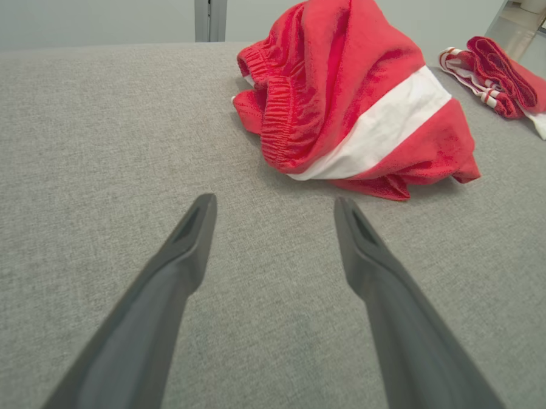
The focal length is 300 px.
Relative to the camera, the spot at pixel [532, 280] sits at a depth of 20.1 centimetres.
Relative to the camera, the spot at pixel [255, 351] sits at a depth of 13.5 centimetres.
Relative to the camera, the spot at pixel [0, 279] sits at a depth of 12.9 centimetres.
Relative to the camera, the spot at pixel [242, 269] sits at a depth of 15.6 centimetres.
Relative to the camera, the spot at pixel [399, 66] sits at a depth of 19.4 centimetres.
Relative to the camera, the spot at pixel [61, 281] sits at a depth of 13.4 centimetres.
